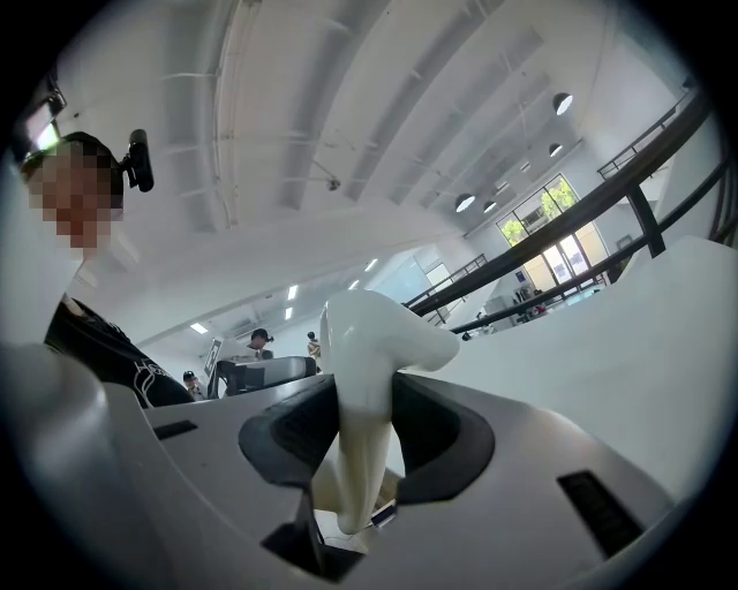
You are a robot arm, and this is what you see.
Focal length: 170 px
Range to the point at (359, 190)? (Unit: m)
4.176 meters.

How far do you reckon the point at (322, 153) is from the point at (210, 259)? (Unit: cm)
279.5 centimeters.

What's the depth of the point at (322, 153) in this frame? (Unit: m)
2.744 meters.

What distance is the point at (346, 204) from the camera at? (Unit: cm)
428.2 centimeters.

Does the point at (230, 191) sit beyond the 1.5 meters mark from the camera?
Yes.

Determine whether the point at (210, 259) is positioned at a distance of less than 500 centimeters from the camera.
Yes.

